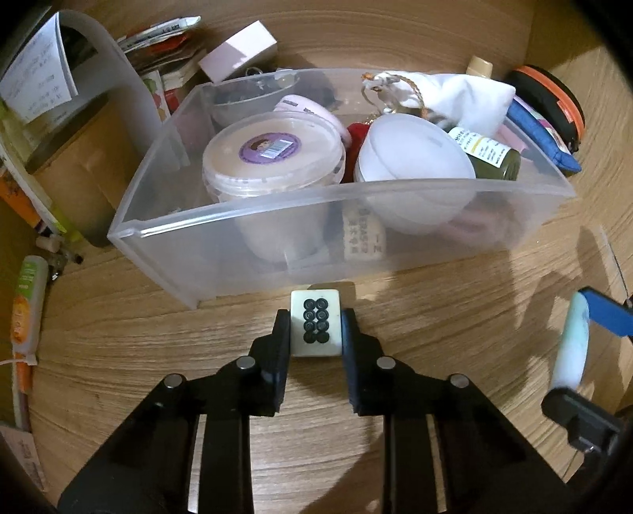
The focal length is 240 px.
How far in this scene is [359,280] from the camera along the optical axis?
141 mm

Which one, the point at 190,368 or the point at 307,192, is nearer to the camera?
the point at 307,192

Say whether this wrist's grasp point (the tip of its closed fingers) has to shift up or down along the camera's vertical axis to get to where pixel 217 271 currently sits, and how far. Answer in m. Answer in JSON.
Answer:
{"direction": "up", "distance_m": 0.027}

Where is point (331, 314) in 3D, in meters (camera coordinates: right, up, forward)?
(0.007, -0.028, 0.115)

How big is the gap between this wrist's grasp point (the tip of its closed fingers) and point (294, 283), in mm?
23

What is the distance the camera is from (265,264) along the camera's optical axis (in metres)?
0.109

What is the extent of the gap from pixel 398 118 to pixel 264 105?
0.127 m

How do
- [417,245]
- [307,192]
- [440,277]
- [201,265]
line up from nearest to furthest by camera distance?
[307,192], [201,265], [417,245], [440,277]

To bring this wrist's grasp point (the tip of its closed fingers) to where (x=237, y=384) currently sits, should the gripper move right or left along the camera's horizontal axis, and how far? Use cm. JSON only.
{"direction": "left", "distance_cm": 2.5}

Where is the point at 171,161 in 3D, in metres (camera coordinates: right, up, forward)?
(-0.078, 0.051, 0.107)

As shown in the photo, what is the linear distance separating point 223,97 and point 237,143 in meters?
0.108

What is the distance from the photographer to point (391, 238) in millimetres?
108

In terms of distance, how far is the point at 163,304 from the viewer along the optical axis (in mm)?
134

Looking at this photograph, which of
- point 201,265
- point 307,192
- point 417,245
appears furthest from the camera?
point 417,245

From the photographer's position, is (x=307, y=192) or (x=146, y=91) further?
(x=146, y=91)

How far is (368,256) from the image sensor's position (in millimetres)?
120

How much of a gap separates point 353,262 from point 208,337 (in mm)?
91

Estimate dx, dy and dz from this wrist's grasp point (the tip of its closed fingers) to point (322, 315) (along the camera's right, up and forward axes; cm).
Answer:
(0.3, 0.6, -1.6)

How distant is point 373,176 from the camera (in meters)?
0.104

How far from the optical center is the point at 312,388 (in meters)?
0.110

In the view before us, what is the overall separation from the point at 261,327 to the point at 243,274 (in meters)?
0.033

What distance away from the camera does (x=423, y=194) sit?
8.0 cm

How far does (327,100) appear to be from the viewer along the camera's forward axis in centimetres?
18.4

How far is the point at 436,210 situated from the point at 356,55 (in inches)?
10.85

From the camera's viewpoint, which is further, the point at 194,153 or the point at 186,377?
the point at 194,153

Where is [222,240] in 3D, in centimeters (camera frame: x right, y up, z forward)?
(-3.4, 0.5, 8.4)
